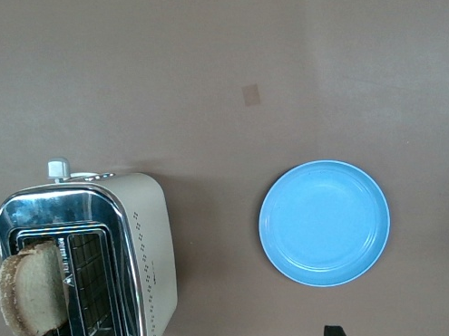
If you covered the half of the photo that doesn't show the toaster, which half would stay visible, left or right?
left
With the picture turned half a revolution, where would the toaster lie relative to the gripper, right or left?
right
